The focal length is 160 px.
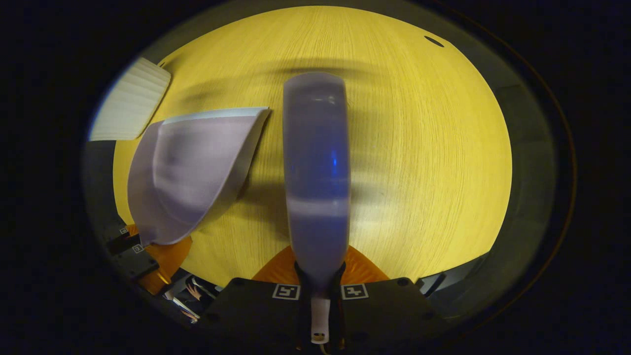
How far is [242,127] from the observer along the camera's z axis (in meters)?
0.143

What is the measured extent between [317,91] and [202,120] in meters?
0.154

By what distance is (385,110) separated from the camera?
0.141m

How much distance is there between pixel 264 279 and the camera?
0.080 meters

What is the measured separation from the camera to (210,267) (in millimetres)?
179

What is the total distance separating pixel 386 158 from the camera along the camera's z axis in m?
0.148

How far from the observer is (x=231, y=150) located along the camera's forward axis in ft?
0.478

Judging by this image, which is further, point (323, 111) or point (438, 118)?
point (438, 118)

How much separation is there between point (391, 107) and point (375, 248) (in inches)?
7.14

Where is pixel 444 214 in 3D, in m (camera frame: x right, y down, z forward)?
(0.167, 0.048, 0.150)

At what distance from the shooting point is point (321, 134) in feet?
0.292

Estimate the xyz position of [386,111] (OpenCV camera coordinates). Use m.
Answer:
(0.074, -0.084, 0.141)

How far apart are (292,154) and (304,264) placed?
3.34 inches

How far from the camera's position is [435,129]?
0.138 meters

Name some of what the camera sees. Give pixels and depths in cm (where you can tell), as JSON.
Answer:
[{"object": "desktop", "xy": [424, 162], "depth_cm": 14.5}, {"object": "dustpan", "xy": [192, 167], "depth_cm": 14.7}, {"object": "garbage bin", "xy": [130, 98]}]

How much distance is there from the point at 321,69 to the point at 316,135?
127 mm

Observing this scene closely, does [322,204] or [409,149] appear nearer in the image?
[322,204]
